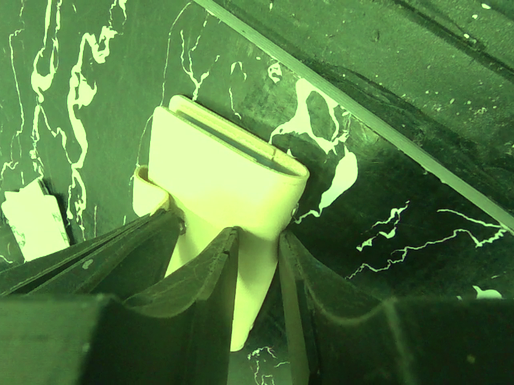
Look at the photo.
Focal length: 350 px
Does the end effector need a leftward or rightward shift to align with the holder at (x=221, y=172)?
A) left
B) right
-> A
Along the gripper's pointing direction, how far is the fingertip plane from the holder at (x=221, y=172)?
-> 1.6 cm
